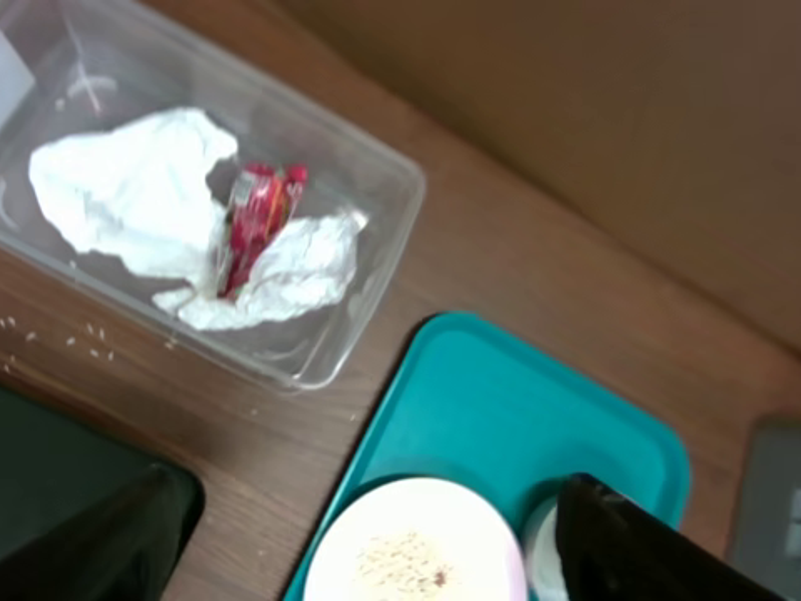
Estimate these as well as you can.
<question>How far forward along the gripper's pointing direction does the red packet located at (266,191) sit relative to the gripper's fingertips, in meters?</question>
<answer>roughly 0.377m</answer>
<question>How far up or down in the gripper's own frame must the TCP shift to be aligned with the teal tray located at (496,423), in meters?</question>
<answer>down 0.244m</answer>
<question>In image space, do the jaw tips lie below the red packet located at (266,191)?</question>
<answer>yes</answer>
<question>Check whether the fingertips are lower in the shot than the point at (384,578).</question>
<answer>no</answer>
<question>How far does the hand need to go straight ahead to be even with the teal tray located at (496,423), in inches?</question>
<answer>roughly 12.8in</answer>
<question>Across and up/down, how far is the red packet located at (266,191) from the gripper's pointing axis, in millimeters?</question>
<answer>left 88mm / down 44mm</answer>
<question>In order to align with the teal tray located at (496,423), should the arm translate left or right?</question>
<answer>right</answer>
